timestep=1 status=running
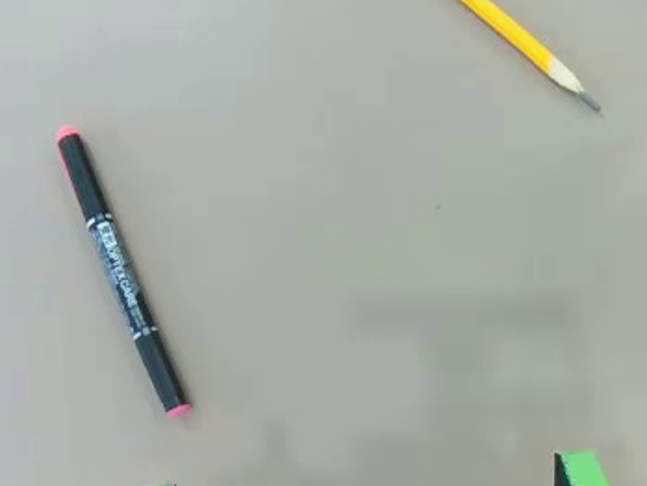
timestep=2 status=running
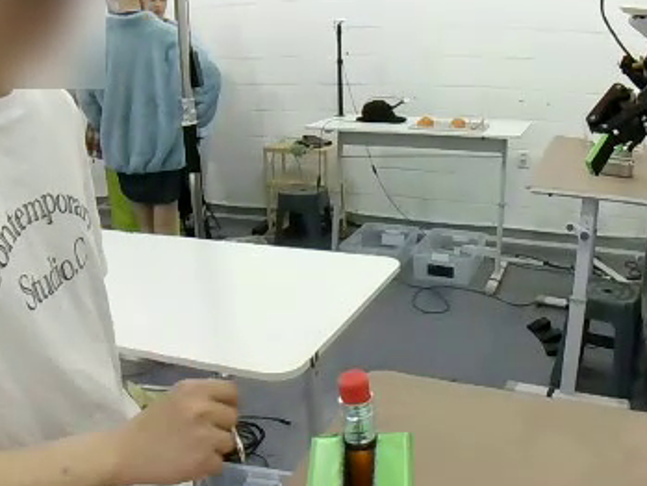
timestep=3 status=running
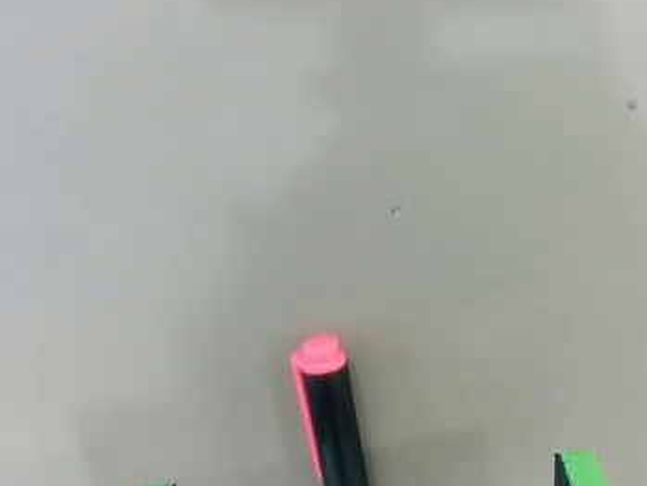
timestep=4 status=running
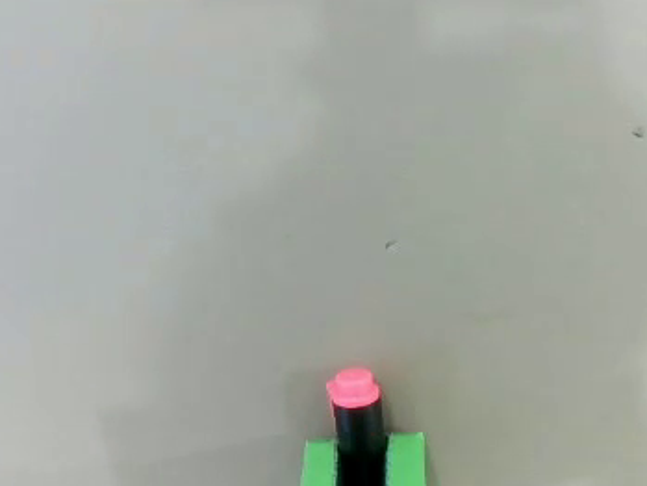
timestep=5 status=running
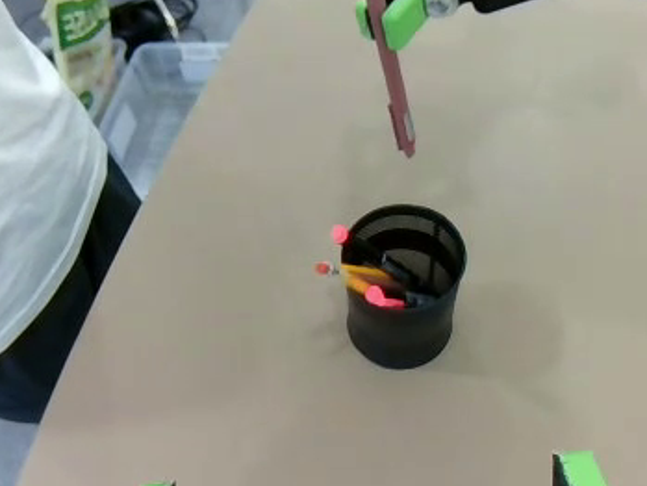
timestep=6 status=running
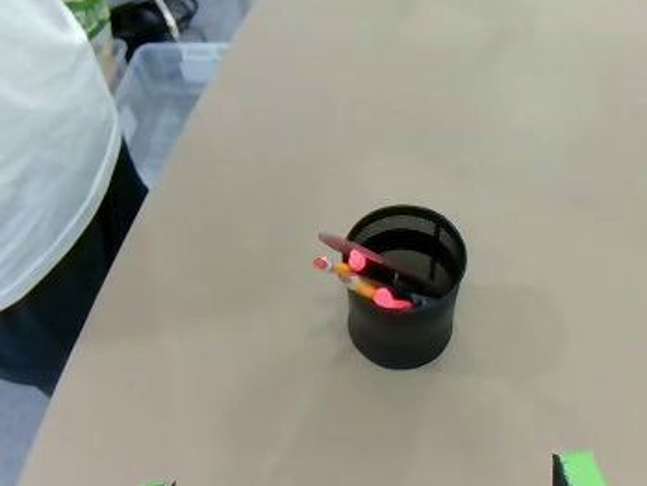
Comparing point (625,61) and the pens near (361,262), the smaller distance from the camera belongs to the pens near (361,262).
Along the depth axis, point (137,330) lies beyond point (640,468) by 9 centimetres.
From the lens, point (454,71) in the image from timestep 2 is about 409 centimetres away.
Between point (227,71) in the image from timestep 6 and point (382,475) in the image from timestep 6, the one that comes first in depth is point (382,475) in the image from timestep 6.
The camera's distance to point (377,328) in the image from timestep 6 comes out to 45 centimetres.
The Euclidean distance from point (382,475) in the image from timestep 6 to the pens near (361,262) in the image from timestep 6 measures 16 centimetres.
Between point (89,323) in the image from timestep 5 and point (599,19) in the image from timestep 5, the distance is 63 centimetres.
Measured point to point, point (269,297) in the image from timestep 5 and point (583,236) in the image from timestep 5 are 27 centimetres apart.
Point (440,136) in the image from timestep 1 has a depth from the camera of 26 centimetres.
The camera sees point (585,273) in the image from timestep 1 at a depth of 24 centimetres.
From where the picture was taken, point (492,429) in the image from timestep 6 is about 47 centimetres away.
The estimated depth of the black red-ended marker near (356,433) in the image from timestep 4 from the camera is 14 centimetres.
